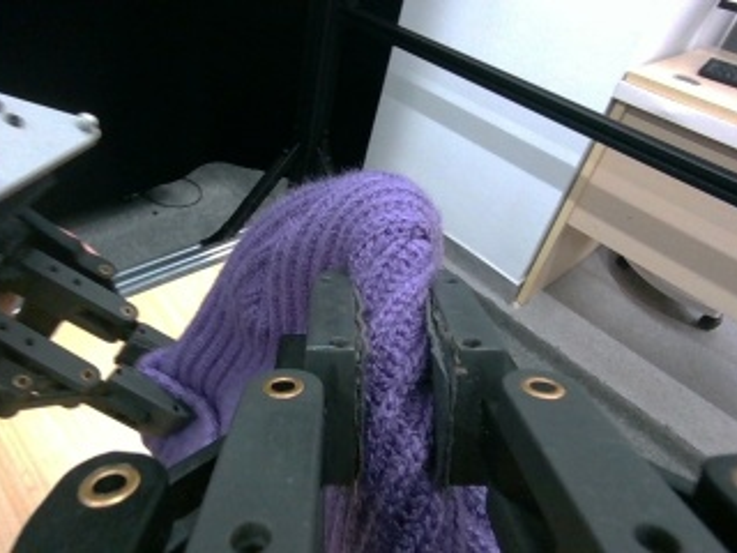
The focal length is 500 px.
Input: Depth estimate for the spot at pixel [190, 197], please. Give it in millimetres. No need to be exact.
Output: approximately 1768 millimetres
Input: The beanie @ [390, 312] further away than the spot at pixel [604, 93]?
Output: no
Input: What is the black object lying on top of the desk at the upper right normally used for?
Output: Typing on a computer
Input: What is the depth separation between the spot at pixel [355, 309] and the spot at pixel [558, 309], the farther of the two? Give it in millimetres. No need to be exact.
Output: approximately 1524 millimetres
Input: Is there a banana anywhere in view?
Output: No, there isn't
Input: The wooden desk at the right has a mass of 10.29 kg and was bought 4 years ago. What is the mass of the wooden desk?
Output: The wooden desk has a mass of 10.29 kg.
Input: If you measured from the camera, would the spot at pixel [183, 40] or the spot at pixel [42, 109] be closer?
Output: the spot at pixel [42, 109]
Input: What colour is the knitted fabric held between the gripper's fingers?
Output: Purple
